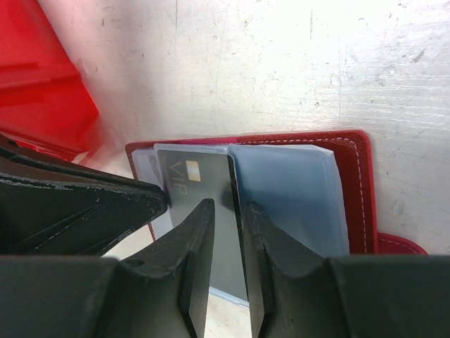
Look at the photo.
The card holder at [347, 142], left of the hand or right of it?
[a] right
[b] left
[a] right
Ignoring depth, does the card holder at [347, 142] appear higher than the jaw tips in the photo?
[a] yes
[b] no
[a] yes
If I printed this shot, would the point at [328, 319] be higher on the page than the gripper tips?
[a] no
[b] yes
[a] no
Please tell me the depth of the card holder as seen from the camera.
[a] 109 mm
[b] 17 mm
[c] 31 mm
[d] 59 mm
[a] 109 mm
